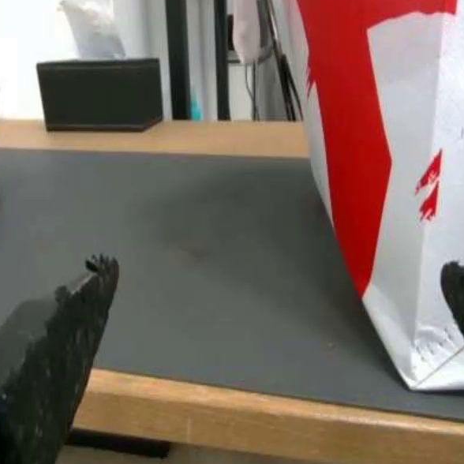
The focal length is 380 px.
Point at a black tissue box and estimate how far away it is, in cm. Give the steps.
Location: (87, 95)
Endpoints: (41, 97), (161, 94)
Size in pixels = sqrt((161 - 41)^2 + (97 - 94)^2) = 120 px
Actual size ≈ 22.6 cm
Depth = focal length * actual size / size in pixels = 380 * 22.6 / 120 = 71.6 cm
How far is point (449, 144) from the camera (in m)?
0.169
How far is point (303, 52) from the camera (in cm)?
22.7
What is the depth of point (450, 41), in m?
0.157
